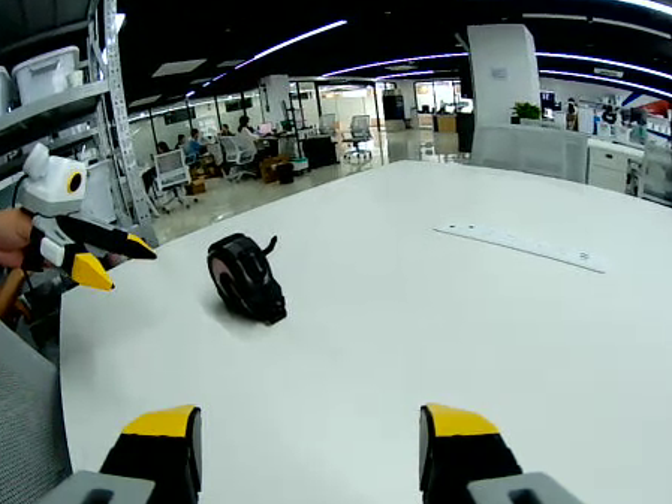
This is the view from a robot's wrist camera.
**The spot at (71, 109) and the spot at (467, 126): which one is nearer to the camera?**
The spot at (71, 109) and the spot at (467, 126) differ in depth, and the closer of them is the spot at (71, 109).

**Can you tell if the spot at (166, 145) is more than 8000 mm away from the camera?**
No

**Check whether the distance from the camera to the spot at (472, 344) exceeds 500 mm.**
No

**How far is the spot at (446, 199) from me, looking through this camera (millimetres)?**
The range from the camera to the spot at (446, 199) is 662 mm.

**What is the depth value of the spot at (533, 272) (millimetres)?**
The z-distance from the camera to the spot at (533, 272) is 355 mm.

**how far apart the spot at (467, 126) and the spot at (472, 344)
[millimetres]**
As the crow flies, the spot at (467, 126) to the spot at (472, 344) is 5610 mm.

**Depth estimate for the spot at (139, 219), please. [millimetres]**
In this image, the depth of the spot at (139, 219) is roughly 936 mm.

